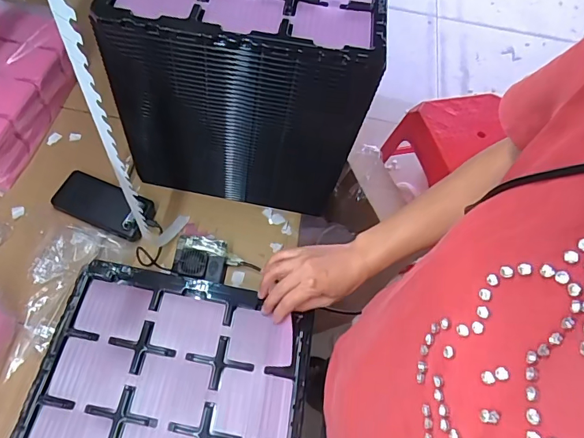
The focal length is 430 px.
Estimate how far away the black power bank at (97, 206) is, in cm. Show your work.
Edges: (59, 187), (155, 226)
Real size ≈ 17.2 cm
Apparent size = √((155 − 59)² + (226 − 187)²) = 104 px
Depth = focal length × real size ÷ apparent size = 430 × 17.2 ÷ 104 = 71.1 cm
